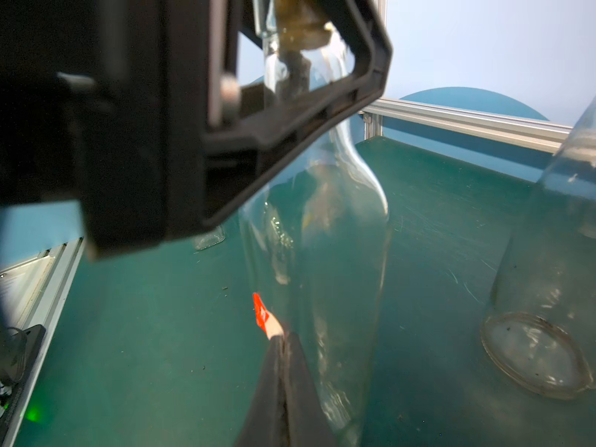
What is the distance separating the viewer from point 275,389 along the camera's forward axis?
70mm

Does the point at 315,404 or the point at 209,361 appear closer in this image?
the point at 315,404

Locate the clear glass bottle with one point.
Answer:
(319, 239)

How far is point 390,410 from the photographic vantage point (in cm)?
22.3

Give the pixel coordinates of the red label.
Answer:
(263, 314)

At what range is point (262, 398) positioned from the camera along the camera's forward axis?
68 millimetres

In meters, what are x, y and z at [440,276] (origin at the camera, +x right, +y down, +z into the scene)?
(0.170, 0.059, 0.321)

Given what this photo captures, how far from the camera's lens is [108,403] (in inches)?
9.71

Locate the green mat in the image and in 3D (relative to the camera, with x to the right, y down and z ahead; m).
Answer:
(152, 348), at (-0.170, 0.135, 0.287)

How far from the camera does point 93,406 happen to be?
0.805 feet

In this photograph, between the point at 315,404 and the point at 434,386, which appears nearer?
the point at 315,404

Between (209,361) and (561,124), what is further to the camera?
(561,124)

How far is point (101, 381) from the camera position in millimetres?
263

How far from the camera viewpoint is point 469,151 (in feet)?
1.698

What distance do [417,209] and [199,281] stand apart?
36.1 centimetres

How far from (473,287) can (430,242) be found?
0.078 meters

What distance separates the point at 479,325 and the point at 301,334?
23.0cm

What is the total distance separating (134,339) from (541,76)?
2.223ft

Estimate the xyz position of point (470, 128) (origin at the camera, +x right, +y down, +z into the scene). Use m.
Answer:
(0.311, -0.162, 0.472)

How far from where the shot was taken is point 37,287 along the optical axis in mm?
387
